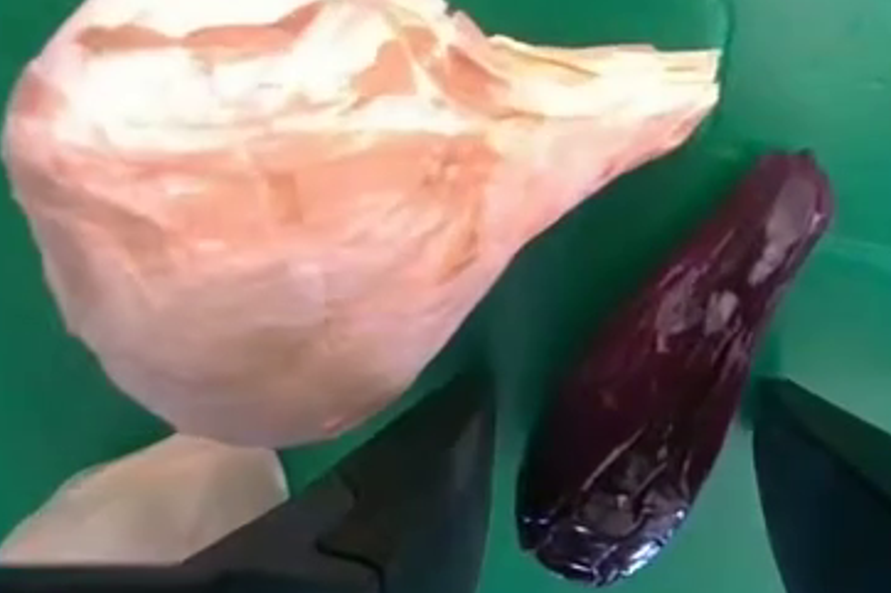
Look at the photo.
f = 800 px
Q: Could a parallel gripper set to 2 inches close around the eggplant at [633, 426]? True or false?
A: True.
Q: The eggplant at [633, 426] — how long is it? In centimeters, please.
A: Around 5.4 centimeters, longest side.
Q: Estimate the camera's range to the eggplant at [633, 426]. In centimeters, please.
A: That's 8.8 centimeters.
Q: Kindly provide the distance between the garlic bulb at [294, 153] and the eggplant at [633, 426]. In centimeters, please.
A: The distance is about 4.8 centimeters.
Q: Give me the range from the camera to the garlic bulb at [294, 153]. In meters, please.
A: About 0.060 meters.
